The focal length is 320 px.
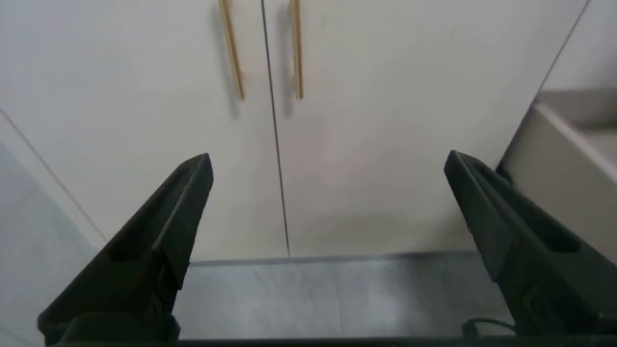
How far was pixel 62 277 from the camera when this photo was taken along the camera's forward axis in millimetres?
582

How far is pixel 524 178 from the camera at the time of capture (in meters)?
0.563

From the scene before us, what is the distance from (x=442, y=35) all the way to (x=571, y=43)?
0.172 metres

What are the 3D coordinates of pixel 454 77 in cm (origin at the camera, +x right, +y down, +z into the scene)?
(19.8, -13.4, 42.1)

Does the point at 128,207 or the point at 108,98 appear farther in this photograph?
the point at 128,207

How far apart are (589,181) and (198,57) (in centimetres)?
57.6

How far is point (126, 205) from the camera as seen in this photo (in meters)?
0.584

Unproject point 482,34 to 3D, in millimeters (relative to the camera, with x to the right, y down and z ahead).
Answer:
(214, -175, 382)

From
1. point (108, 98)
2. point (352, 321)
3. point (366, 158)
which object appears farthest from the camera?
point (352, 321)

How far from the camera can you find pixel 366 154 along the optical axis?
50.8cm

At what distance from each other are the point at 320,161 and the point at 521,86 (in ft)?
1.000

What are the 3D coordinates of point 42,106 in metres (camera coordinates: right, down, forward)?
(-0.371, -0.099, 0.438)

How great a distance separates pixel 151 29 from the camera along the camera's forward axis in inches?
14.46

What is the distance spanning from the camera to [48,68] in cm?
40.1

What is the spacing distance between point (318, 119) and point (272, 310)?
495 mm

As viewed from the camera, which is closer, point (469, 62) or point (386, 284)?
point (469, 62)

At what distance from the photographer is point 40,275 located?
539mm

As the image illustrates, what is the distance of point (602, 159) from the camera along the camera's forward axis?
0.440 meters

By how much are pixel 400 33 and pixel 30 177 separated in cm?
61.3

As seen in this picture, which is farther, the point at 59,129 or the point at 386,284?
the point at 386,284

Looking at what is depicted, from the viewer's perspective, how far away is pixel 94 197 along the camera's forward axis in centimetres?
56.5

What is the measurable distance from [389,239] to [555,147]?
33.7 cm

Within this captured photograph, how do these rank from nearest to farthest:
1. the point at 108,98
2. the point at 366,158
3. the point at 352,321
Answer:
the point at 108,98 → the point at 366,158 → the point at 352,321
